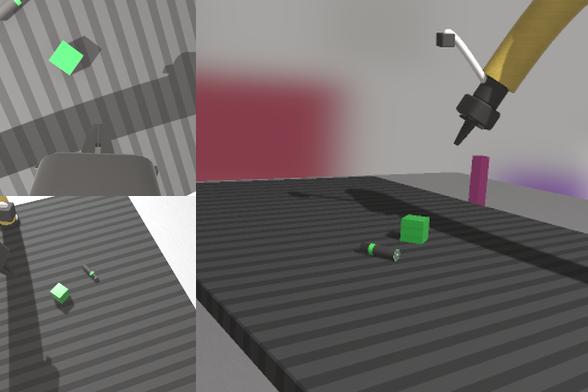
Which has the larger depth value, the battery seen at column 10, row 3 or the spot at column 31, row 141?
The spot at column 31, row 141 is more distant.
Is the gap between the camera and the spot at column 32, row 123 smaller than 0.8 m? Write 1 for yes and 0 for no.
1
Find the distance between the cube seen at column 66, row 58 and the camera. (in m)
Estimated at 0.294 m.
